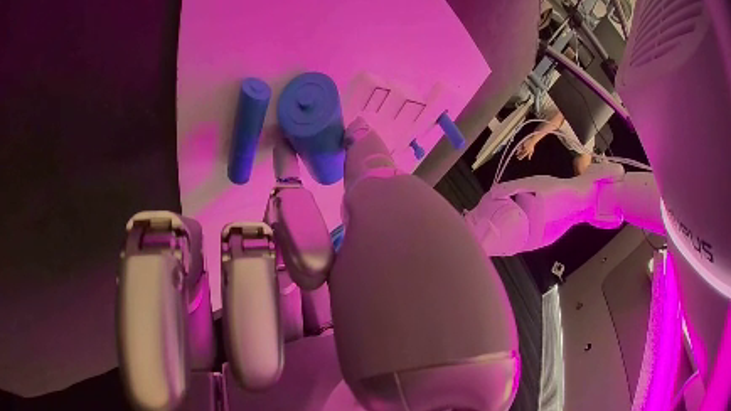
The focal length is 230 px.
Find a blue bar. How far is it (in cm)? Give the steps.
Location: (248, 128)
Opposite edges: (236, 182), (257, 80)
Size in pixels = sqrt((257 - 236)**2 + (182 - 80)**2) = 104 px
Actual size ~ 4.9 cm
Depth = focal length * actual size / size in pixels = 230 * 4.9 / 104 = 10.8 cm
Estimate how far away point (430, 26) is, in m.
0.145
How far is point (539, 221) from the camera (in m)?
0.320
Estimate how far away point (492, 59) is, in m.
0.270
